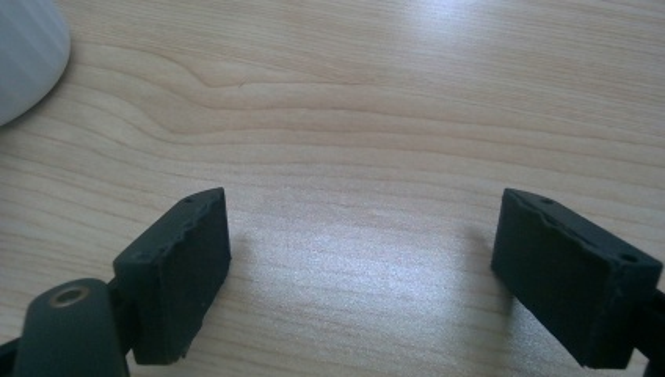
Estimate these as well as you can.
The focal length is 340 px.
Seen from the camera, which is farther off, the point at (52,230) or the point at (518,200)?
point at (52,230)
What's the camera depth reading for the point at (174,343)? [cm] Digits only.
6.5
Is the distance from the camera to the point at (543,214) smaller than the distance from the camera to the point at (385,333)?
yes
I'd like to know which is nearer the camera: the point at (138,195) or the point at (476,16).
point at (138,195)
